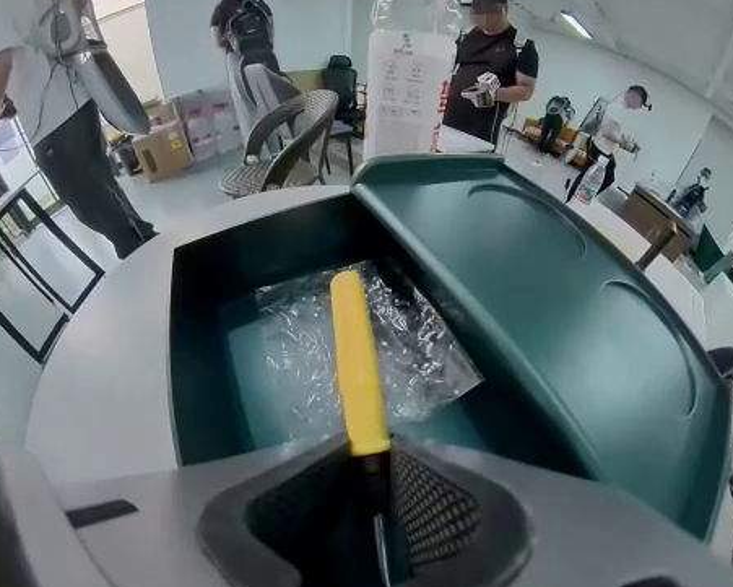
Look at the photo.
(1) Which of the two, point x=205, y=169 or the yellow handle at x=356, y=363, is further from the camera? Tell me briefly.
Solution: Farther: point x=205, y=169
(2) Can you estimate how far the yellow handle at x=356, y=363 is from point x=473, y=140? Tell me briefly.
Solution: Estimated: 152.5 centimeters.
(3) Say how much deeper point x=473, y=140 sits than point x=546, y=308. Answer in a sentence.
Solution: Point x=473, y=140 is farther by 109.4 centimeters.
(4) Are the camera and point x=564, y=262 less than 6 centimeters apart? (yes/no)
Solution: No.
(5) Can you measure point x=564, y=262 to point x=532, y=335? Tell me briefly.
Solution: Approximately 6.2 centimeters.
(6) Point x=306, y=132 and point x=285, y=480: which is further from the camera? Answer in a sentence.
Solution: Point x=306, y=132 is further.
